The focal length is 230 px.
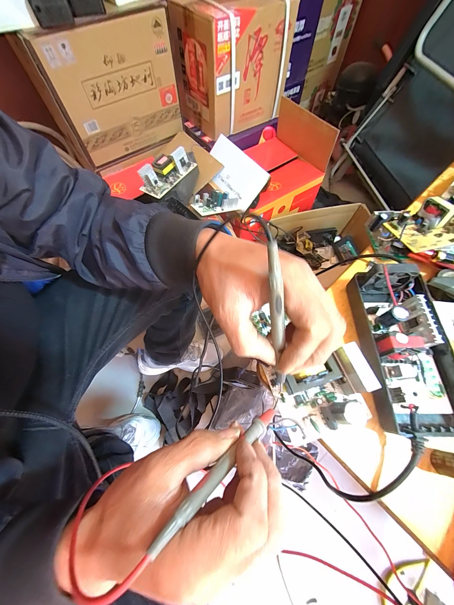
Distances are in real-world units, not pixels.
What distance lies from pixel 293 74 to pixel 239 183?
27.65 inches

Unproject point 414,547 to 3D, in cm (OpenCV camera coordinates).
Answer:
(47.4, 62.5, 56.6)

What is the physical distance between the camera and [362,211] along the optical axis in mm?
880

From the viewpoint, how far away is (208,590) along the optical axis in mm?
118

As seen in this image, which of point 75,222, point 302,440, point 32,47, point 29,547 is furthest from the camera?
point 32,47

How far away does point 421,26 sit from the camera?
74.1 centimetres

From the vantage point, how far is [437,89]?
2.175 feet

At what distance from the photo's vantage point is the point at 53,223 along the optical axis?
243 mm

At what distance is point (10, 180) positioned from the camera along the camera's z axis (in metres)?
0.194

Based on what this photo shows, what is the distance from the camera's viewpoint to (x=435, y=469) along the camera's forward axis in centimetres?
22.1

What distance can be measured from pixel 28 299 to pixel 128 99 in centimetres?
73.6

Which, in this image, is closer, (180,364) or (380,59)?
(180,364)

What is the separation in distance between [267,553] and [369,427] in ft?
2.034

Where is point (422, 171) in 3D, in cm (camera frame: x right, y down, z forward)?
(63.5, -42.7, 75.8)

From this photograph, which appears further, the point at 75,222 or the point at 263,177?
the point at 263,177

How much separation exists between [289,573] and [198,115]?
1404mm

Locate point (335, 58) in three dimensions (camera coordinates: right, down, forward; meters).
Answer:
(0.521, -1.177, 1.130)

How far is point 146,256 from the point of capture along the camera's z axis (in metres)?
0.242

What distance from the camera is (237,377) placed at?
0.399 m

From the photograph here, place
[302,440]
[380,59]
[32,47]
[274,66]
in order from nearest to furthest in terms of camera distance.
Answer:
[302,440] → [32,47] → [274,66] → [380,59]

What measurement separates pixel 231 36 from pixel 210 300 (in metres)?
0.815

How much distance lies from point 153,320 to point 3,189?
255 millimetres
